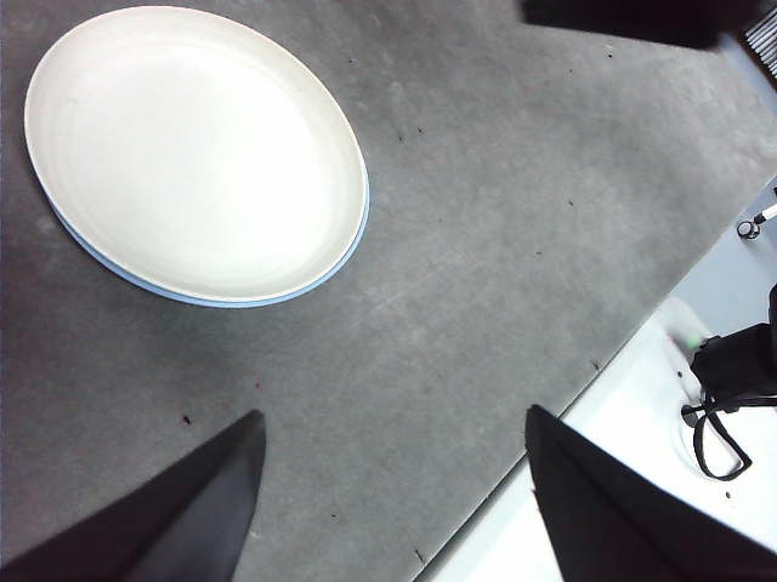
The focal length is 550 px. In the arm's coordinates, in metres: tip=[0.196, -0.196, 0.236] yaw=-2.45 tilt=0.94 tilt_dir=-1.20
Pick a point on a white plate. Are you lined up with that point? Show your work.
White plate: pixel (196, 157)
Going straight down, the gripper lands at: (239, 531)
Offset right in the picture ≈ -0.061 m
Offset up in the picture ≈ 0.222 m
Picture right, in the arm's axes = (cos(yaw), sin(yaw)) = (cos(-2.45), sin(-2.45)) = (-0.770, -0.638)
Picture up, in the arm's axes = (-sin(yaw), cos(yaw)) = (0.638, -0.770)
Move = offset right × picture right + offset up × picture up = -0.061 × (-0.770, -0.638) + 0.222 × (0.638, -0.770) = (0.189, -0.132) m
Goal = tip + move = (0.196, -0.196) + (0.189, -0.132) = (0.385, -0.328) m
Distance to move = √(0.189² + (-0.132)²) = 0.231 m
Lined up (within 0.02 m)? 0.231 ≥ 0.02, so no
